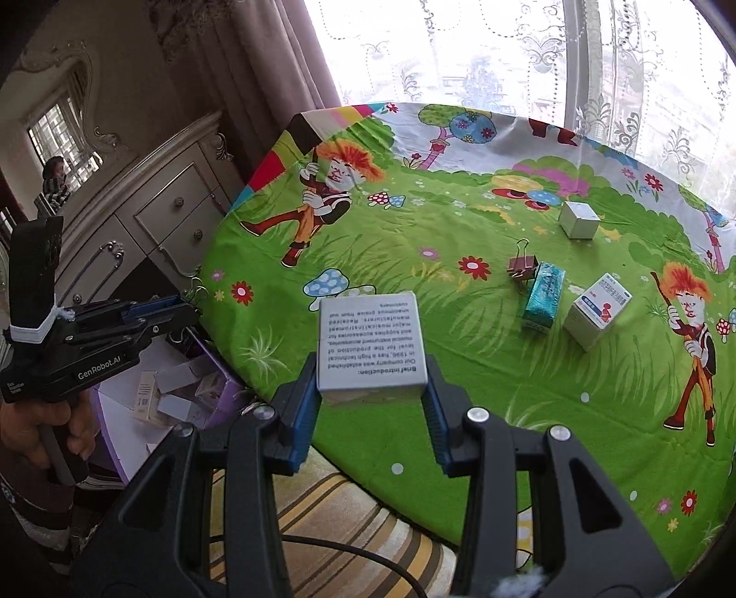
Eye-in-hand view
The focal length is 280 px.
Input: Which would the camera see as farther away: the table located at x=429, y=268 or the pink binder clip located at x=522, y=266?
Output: table
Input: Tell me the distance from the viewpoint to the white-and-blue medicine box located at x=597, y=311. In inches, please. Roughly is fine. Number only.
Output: 8
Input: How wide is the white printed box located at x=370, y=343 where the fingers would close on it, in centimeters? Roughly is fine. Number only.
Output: 4
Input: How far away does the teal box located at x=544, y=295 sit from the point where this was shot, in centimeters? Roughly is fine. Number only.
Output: 24
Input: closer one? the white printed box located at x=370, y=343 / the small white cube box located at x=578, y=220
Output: white printed box
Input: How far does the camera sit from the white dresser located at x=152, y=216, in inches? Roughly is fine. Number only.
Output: 20
